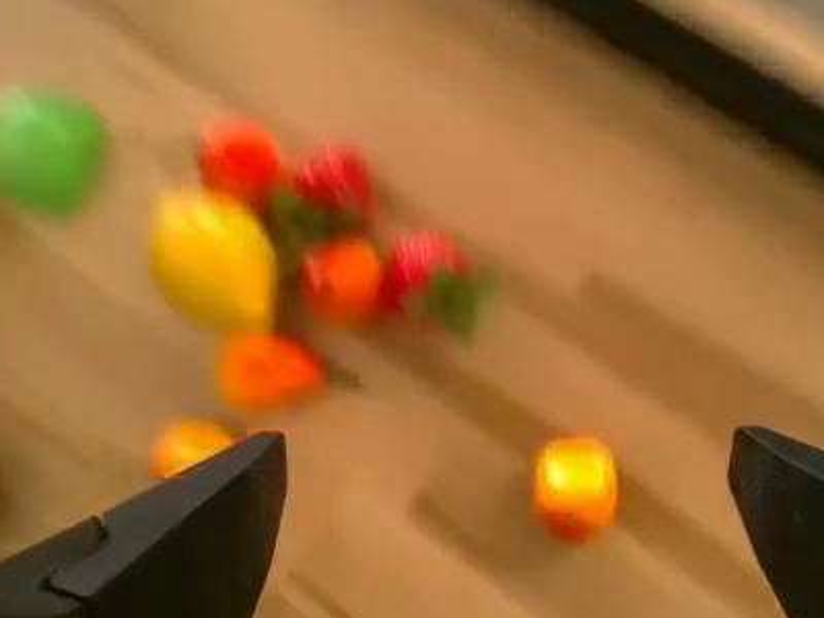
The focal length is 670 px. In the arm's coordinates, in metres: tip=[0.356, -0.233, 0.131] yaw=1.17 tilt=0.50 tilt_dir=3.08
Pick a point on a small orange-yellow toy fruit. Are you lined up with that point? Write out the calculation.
Small orange-yellow toy fruit: pixel (575, 483)
Where the gripper would land: (554, 430)
Error right in the picture ≈ 0.007 m
Error up in the picture ≈ -0.017 m
Picture right, in the arm's axes = (cos(yaw), sin(yaw)) = (cos(1.17), sin(1.17)) = (0.390, 0.921)
Picture up, in the arm's axes = (-sin(yaw), cos(yaw)) = (-0.921, 0.390)
Move = error right × picture right + error up × picture up = 0.007 × (0.390, 0.921) + (-0.017) × (-0.921, 0.390) = (0.018, 0.000) m
Target = tip + move = (0.356, -0.233) + (0.018, 0.000) = (0.374, -0.233) m
Length of the move = √(0.018² + 0.000²) = 0.018 m
Lined up (within 0.02 m)? 0.018 < 0.02, so yes
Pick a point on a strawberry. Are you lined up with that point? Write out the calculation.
Strawberry: pixel (433, 287)
Where the gripper would land: (554, 430)
Error right in the picture ≈ -0.038 m
Error up in the picture ≈ 0.047 m
Picture right, in the arm's axes = (cos(yaw), sin(yaw)) = (cos(1.17), sin(1.17)) = (0.390, 0.921)
Picture up, in the arm's axes = (-sin(yaw), cos(yaw)) = (-0.921, 0.390)
Move = error right × picture right + error up × picture up = -0.038 × (0.390, 0.921) + 0.047 × (-0.921, 0.390) = (-0.058, -0.017) m
Target = tip + move = (0.356, -0.233) + (-0.058, -0.017) = (0.298, -0.250) m
Length of the move = √((-0.058)² + (-0.017)²) = 0.060 m
Lined up (within 0.02 m)? 0.060 ≥ 0.02, so no
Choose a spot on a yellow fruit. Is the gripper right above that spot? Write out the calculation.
Yellow fruit: pixel (209, 244)
Where the gripper would land: (554, 430)
Error right in the picture ≈ -0.113 m
Error up in the picture ≈ 0.063 m
Picture right, in the arm's axes = (cos(yaw), sin(yaw)) = (cos(1.17), sin(1.17)) = (0.390, 0.921)
Picture up, in the arm's axes = (-sin(yaw), cos(yaw)) = (-0.921, 0.390)
Move = error right × picture right + error up × picture up = -0.113 × (0.390, 0.921) + 0.063 × (-0.921, 0.390) = (-0.102, -0.080) m
Target = tip + move = (0.356, -0.233) + (-0.102, -0.080) = (0.254, -0.313) m
Length of the move = √((-0.102)² + (-0.080)²) = 0.130 m
Lined up (within 0.02 m)? 0.130 ≥ 0.02, so no
